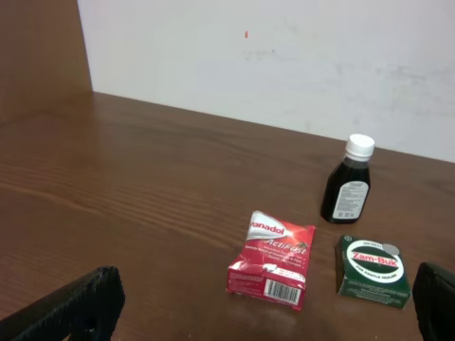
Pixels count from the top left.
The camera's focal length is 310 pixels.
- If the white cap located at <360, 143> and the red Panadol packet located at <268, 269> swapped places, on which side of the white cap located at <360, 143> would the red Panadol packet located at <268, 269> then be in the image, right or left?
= right
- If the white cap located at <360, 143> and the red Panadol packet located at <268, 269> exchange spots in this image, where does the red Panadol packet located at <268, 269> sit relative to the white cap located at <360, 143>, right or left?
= right
